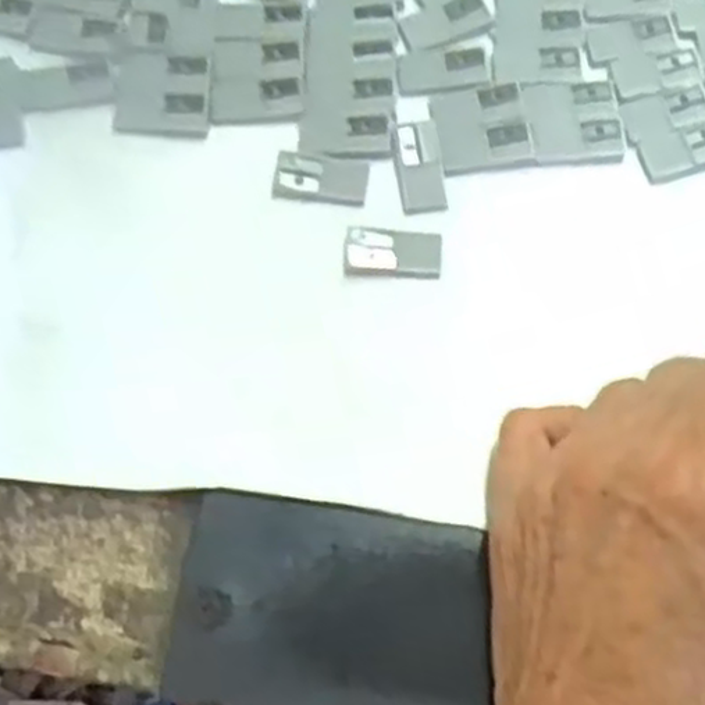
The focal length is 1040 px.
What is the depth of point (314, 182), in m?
0.306
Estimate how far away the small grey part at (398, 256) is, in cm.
30.2
